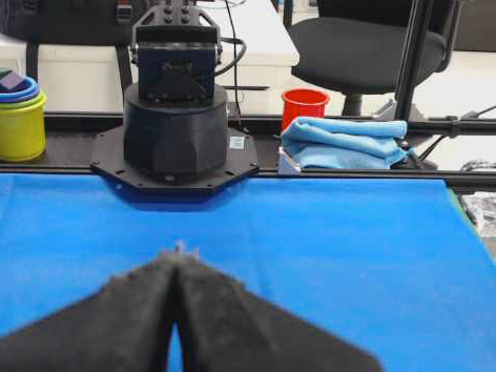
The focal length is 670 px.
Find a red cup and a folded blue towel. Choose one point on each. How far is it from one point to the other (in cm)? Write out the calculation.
Red cup: at (304, 106), depth: about 89.9 cm
Folded blue towel: at (341, 142), depth: about 83.8 cm
Offset across the image: about 6.7 cm
Depth offset = 89.9 - 83.8 = 6.1 cm
Distance = sqrt(offset across the image^2 + depth offset^2) = sqrt(6.7^2 + 6.1^2) = 9.1 cm
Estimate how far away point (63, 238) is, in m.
0.660
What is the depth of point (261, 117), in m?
0.963
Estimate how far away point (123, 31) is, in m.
1.392
